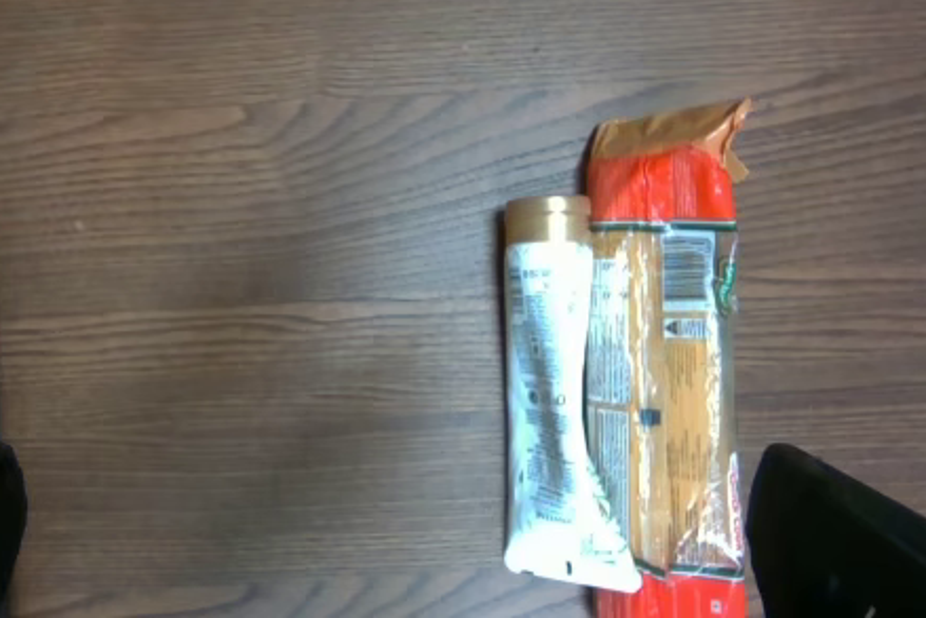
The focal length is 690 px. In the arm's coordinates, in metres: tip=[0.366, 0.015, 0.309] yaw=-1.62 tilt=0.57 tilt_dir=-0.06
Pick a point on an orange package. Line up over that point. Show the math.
Orange package: at (665, 171)
Where the gripper would land: (370, 356)
Offset right in the image ≈ 0.158 m
Offset up in the image ≈ 0.103 m
Image right, in the arm's axes = (cos(yaw), sin(yaw)) = (cos(-1.62), sin(-1.62)) = (-0.049, -0.999)
Image up, in the arm's axes = (-sin(yaw), cos(yaw)) = (0.999, -0.049)
Move = offset right × image right + offset up × image up = 0.158 × (-0.049, -0.999) + 0.103 × (0.999, -0.049) = (0.095, -0.163) m
Goal = tip + move = (0.366, 0.015) + (0.095, -0.163) = (0.461, -0.148) m
Length of the move = √(0.095² + (-0.163)²) = 0.189 m
Lined up already (within 0.02 m)? 0.189 ≥ 0.02, so no
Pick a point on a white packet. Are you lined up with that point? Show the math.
White packet: at (568, 545)
Where the gripper would land: (370, 356)
Offset right in the image ≈ 0.106 m
Offset up in the image ≈ -0.096 m
Image right, in the arm's axes = (cos(yaw), sin(yaw)) = (cos(-1.62), sin(-1.62)) = (-0.049, -0.999)
Image up, in the arm's axes = (-sin(yaw), cos(yaw)) = (0.999, -0.049)
Move = offset right × image right + offset up × image up = 0.106 × (-0.049, -0.999) + (-0.096) × (0.999, -0.049) = (-0.101, -0.101) m
Goal = tip + move = (0.366, 0.015) + (-0.101, -0.101) = (0.265, -0.086) m
Length of the move = √((-0.101)² + (-0.101)²) = 0.143 m
Lined up (within 0.02 m)? 0.143 ≥ 0.02, so no
